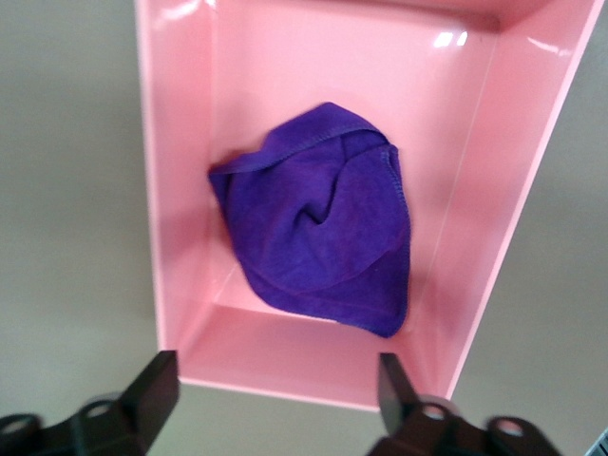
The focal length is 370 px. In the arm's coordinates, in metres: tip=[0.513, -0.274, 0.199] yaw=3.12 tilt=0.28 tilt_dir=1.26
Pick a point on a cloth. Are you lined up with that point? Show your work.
Cloth: at (313, 204)
Where the gripper would land: (306, 231)
Error right in the image ≈ 0.006 m
Error up in the image ≈ 0.022 m
Image right, in the arm's axes = (cos(yaw), sin(yaw)) = (cos(3.12), sin(3.12)) = (-1.000, 0.022)
Image up, in the arm's axes = (-sin(yaw), cos(yaw)) = (-0.022, -1.000)
Move = error right × image right + error up × image up = 0.006 × (-1.000, 0.022) + 0.022 × (-0.022, -1.000) = (-0.006, -0.022) m
Target = tip + move = (0.513, -0.274) + (-0.006, -0.022) = (0.507, -0.296) m
Distance to move = √((-0.006)² + (-0.022)²) = 0.023 m
Lined up (within 0.02 m)? 0.023 ≥ 0.02, so no
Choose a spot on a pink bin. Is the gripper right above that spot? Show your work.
Pink bin: at (463, 81)
Where the gripper would land: (306, 231)
Error right in the image ≈ 0.125 m
Error up in the image ≈ 0.116 m
Image right, in the arm's axes = (cos(yaw), sin(yaw)) = (cos(3.12), sin(3.12)) = (-1.000, 0.022)
Image up, in the arm's axes = (-sin(yaw), cos(yaw)) = (-0.022, -1.000)
Move = error right × image right + error up × image up = 0.125 × (-1.000, 0.022) + 0.116 × (-0.022, -1.000) = (-0.128, -0.113) m
Target = tip + move = (0.513, -0.274) + (-0.128, -0.113) = (0.385, -0.387) m
Distance to move = √((-0.128)² + (-0.113)²) = 0.171 m
Lined up (within 0.02 m)? 0.171 ≥ 0.02, so no
